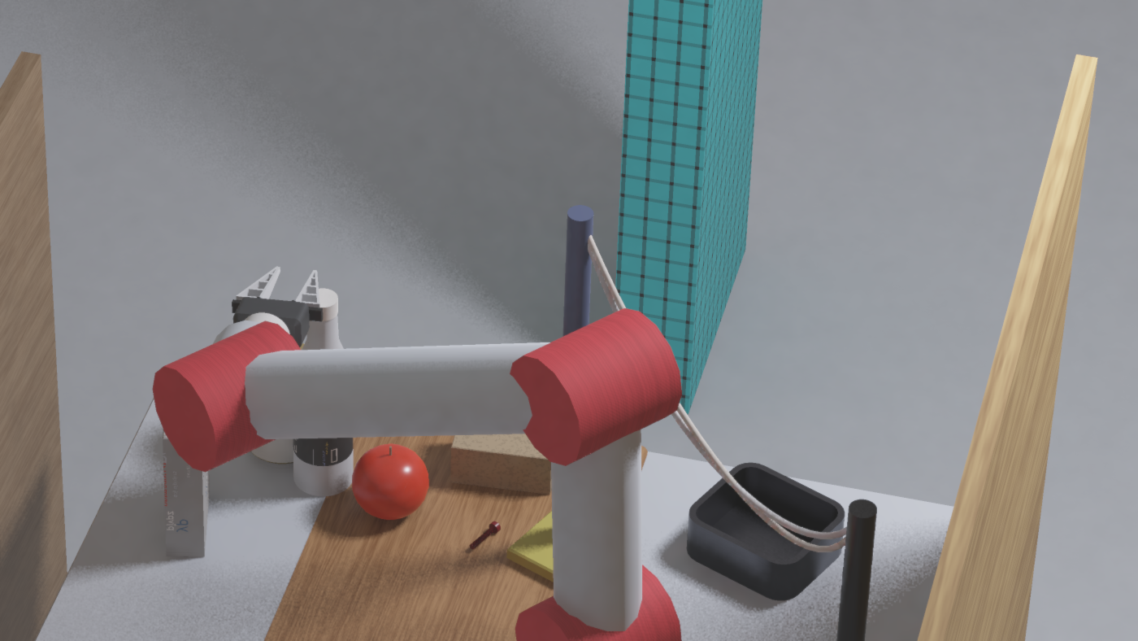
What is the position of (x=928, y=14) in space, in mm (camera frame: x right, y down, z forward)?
(525, -447, 6794)

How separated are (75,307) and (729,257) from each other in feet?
2.871

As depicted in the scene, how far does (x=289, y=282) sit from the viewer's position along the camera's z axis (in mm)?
6262

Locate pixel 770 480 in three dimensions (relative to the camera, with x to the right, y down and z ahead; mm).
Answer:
(202, 160, 4647)

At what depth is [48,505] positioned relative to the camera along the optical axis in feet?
16.200

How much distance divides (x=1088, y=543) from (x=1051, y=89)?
3.207 ft

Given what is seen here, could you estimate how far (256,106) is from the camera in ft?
21.548

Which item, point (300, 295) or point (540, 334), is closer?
point (300, 295)

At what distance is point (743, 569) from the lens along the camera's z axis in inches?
179.98

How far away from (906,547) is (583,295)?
46.7cm

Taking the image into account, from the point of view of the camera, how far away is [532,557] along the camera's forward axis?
458.3 centimetres

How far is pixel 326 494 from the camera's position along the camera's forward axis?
4667 millimetres

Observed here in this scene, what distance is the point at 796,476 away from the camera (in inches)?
235.55

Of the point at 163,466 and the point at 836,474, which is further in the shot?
the point at 836,474

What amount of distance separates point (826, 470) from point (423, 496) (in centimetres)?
145.2

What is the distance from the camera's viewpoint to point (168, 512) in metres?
4.555

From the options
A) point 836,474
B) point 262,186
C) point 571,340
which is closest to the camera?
point 571,340
